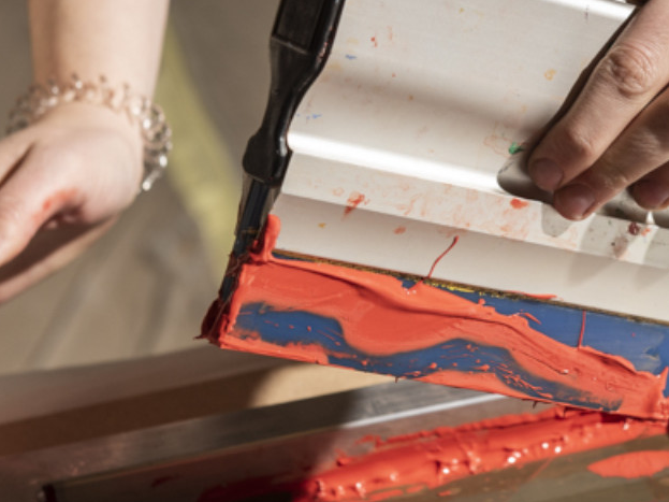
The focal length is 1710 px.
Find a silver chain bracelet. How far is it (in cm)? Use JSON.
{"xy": [108, 101], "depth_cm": 79.5}
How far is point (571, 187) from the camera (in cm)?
58.2
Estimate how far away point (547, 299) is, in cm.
60.0
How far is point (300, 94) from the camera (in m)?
0.540
